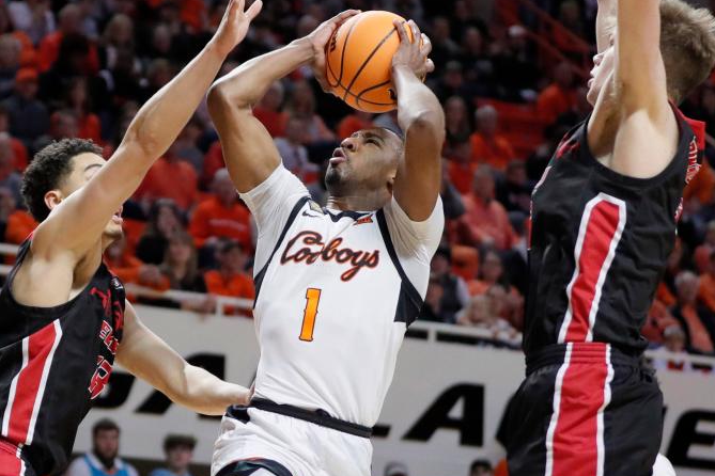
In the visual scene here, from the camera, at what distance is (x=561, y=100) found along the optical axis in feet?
61.1

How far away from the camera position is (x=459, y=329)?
12.7m

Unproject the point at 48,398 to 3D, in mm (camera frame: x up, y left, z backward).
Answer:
(-525, 1008, -4834)

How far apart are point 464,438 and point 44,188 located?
8.19 metres

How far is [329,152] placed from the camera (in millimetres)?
14746

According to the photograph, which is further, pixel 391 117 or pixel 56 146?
pixel 391 117

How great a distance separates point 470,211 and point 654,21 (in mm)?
10641

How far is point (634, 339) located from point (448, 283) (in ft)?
29.8

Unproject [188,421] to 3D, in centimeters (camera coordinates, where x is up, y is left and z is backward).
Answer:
(-151, 139, -1219)

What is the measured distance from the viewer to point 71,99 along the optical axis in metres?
13.8

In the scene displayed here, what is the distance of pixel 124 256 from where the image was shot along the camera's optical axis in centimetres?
1227

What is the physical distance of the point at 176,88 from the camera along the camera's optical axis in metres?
4.96

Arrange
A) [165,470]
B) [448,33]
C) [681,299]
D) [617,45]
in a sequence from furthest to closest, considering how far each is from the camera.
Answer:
[448,33] > [681,299] > [165,470] > [617,45]

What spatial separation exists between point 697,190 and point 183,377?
42.4ft

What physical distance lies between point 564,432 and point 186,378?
5.62 feet

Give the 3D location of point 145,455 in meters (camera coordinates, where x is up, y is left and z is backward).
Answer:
(-1.76, 1.72, -12.02)

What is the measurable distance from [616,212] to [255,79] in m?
1.69

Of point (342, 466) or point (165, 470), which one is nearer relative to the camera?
point (342, 466)

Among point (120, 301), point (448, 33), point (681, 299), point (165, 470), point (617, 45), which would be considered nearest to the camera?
point (617, 45)

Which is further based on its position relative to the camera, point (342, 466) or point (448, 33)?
point (448, 33)

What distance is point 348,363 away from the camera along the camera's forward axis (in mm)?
5373

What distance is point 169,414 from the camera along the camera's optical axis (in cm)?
1212

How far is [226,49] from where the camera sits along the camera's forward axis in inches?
198
